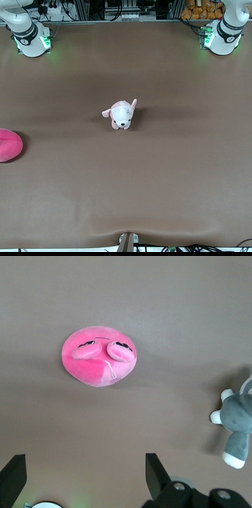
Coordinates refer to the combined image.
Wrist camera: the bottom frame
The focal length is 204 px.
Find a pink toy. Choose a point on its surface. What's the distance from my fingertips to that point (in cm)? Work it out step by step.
Where the fingertips would meet: at (86, 456), depth ≈ 16.4 cm
Pink toy: at (99, 356), depth ≈ 46.3 cm
Forward = object depth - fingertip depth = 46.3 - 16.4 = 29.9 cm
Right of the fingertips ≈ 1.1 cm
Down from the fingertips ≈ -12.0 cm
Distance = sqrt(forward^2 + right^2 + down^2) = sqrt(29.9^2 + 1.1^2 + (-12.0)^2) = 32.2 cm
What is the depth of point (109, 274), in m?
0.552
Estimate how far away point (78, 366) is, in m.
0.494
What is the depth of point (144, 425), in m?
0.634
